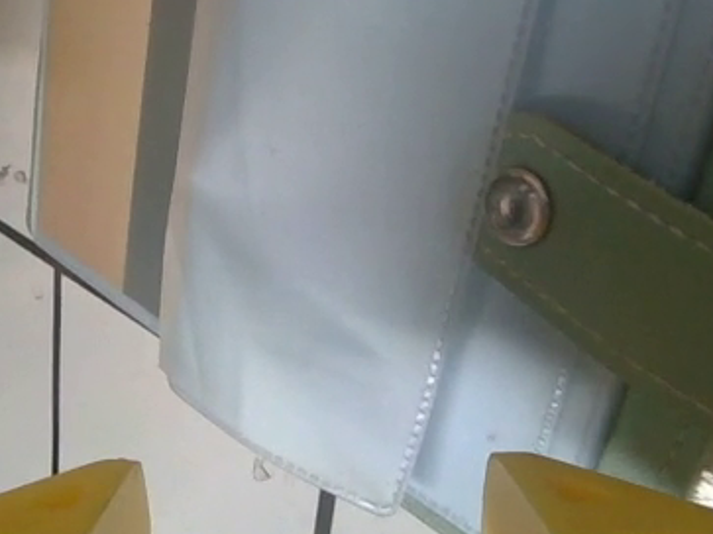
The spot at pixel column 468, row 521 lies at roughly 12.6 cm from the camera.
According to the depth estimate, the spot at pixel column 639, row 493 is 8.1 cm from the camera.
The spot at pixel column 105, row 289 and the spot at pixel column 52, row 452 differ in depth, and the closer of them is the spot at pixel column 105, row 289.
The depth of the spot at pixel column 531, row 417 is 11.2 cm.
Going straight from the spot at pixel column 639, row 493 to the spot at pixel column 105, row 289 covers 12.9 cm.
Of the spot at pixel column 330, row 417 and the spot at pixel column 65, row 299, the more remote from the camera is the spot at pixel column 65, row 299.
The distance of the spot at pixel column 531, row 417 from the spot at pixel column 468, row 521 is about 2.4 cm.
